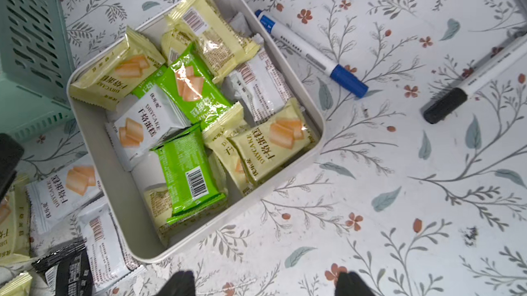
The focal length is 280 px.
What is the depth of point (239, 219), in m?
0.266
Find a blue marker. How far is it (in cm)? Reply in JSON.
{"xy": [281, 33], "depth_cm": 29.4}
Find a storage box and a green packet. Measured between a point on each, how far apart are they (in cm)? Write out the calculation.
Storage box: pixel (122, 194), depth: about 25.2 cm
Green packet: pixel (185, 82), depth: about 26.6 cm
Difference in the image plane: about 11.2 cm
Depth difference = 26.6 - 25.2 = 1.4 cm
Total distance = sqrt(difference in the image plane^2 + depth difference^2) = sqrt(11.2^2 + 1.4^2) = 11.3 cm
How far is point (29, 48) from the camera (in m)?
0.276
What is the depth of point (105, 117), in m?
0.302
